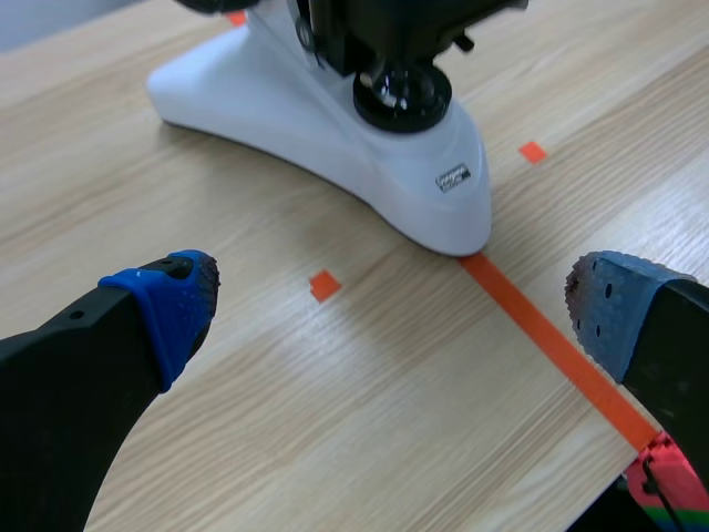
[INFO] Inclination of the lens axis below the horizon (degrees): 62
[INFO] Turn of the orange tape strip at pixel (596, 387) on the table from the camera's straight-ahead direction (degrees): 37
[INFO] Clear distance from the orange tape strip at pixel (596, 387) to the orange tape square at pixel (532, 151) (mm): 107
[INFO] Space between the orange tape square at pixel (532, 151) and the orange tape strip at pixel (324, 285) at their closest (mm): 198
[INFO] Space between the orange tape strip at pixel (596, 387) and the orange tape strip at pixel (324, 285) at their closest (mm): 91
